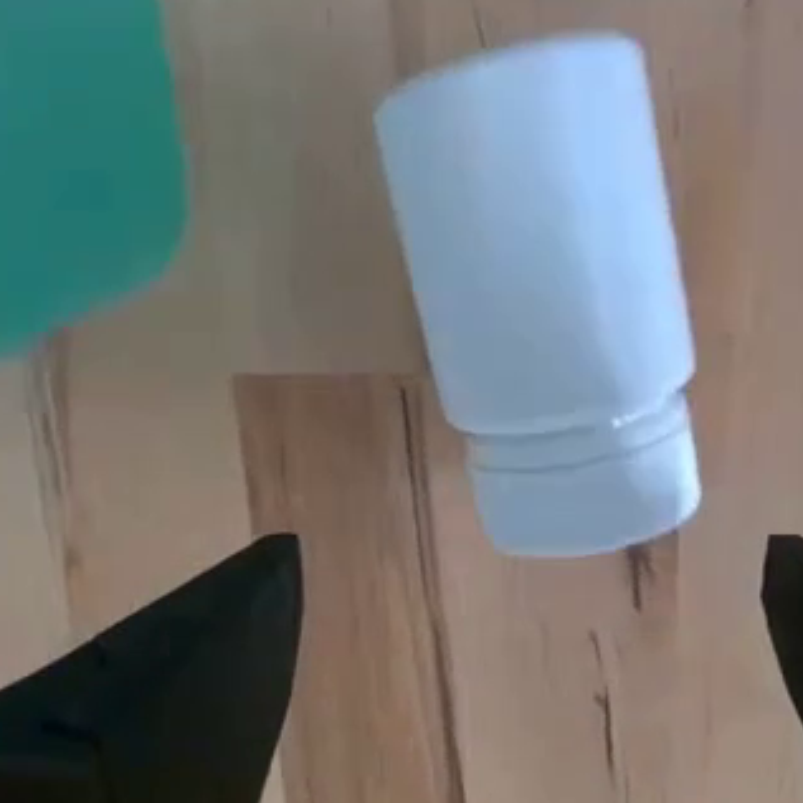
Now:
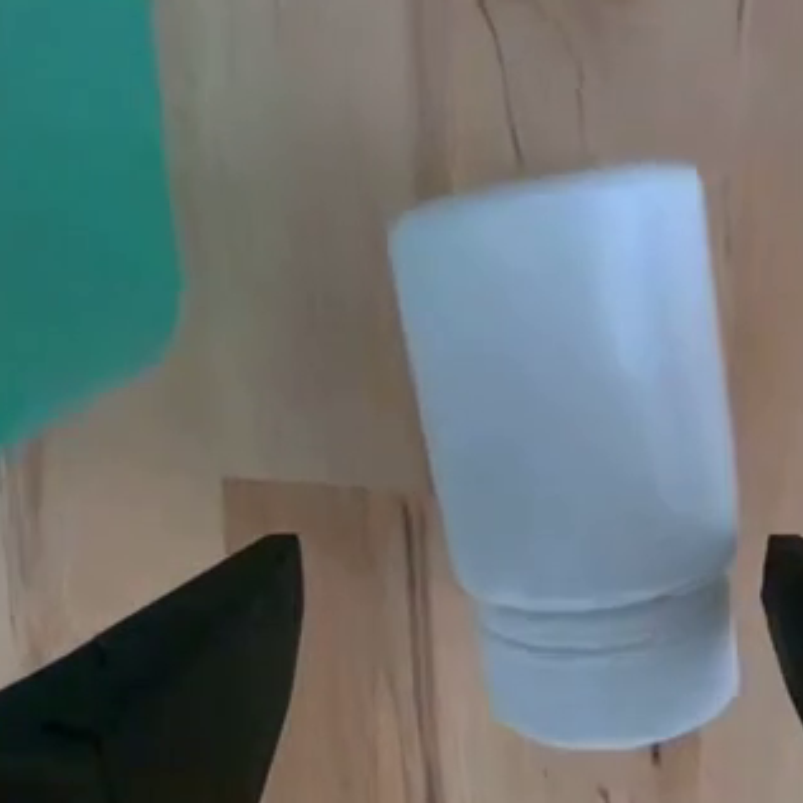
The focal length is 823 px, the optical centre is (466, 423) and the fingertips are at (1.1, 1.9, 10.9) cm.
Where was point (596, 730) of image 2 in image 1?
[579, 537]
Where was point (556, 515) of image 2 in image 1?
[531, 347]
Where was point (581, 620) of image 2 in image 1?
[559, 439]
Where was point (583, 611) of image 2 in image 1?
[560, 431]
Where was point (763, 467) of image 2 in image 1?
[714, 319]
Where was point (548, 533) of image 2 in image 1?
[525, 364]
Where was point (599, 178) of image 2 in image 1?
[553, 45]
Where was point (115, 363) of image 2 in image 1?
[132, 261]
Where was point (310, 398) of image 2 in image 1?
[309, 295]
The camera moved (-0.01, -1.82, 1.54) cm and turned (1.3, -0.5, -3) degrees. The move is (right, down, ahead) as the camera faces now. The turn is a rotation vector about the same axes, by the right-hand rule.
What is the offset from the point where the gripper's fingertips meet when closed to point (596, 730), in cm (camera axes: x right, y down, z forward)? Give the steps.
In image 1: (579, 537)
Lens distortion: small
Without the rotation = (579, 537) rotated by (-1.3, 0.5, 3) degrees = (580, 562)
Shift in y = 562 - 730 = -168 px
Pixels from centre = 562 - 423 = 139 px
Depth = (focal length * move down - pixels from centre * move ahead) / shift = (823 * (-1.82) - 139 * 1.54) / (-168) = (-1497.86 - 214.06) / (-168) = -1711.92 / (-168) = 10.2 cm
Right of the camera = (x - centre x) * depth / focal length = (596 - 466) * 10.2 / 823 = 1.6 cm
Down from the camera = (y - centre y) * depth / focal length = (730 - 423) * 10.2 / 823 = 3.8 cm
From the fingertips = (right, down, depth) - fingertips = (1.6, 3.8, 10.2) - (1.1, 1.9, 10.9) = (0.5, 1.9, -0.7) cm
Between the fingers? maybe
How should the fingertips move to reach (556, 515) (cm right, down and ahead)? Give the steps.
In image 1: (531, 347)
Lens distortion: small
Without the rotation = (531, 347) rotated by (-1.3, 0.5, 3) degrees = (542, 369)
Shift in y = 369 - 515 = -146 px
Pixels from centre = 369 - 423 = -54 px
Depth = (focal length * move down - pixels from centre * move ahead) / shift = (823 * (-1.82) - (-54) * 1.54) / (-146) = (-1497.86 - (-83.16)) / (-146) = -1414.7 / (-146) = 9.7 cm
Right of the camera = (x - centre x) * depth / focal length = (556 - 466) * 9.7 / 823 = 1.1 cm
Down from the camera = (y - centre y) * depth / focal length = (515 - 423) * 9.7 / 823 = 1.1 cm
From the fingertips = (right, down, depth) - fingertips = (1.1, 1.1, 9.7) - (1.1, 1.9, 10.9) = (0.0, -0.8, -1.2) cm
Between the fingers? maybe
